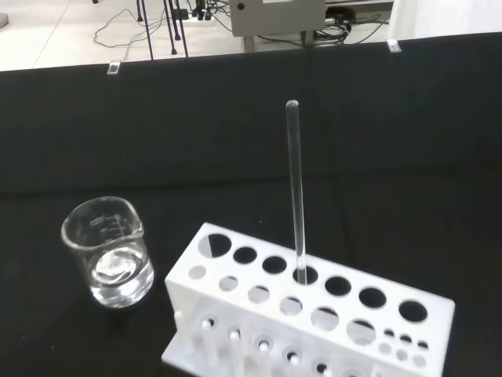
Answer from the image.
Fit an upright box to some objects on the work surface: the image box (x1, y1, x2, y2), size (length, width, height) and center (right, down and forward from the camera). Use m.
- clear glass beaker: [61, 196, 154, 308], [0.070, 0.067, 0.096], [-0.140, 0.067, 0.487] m

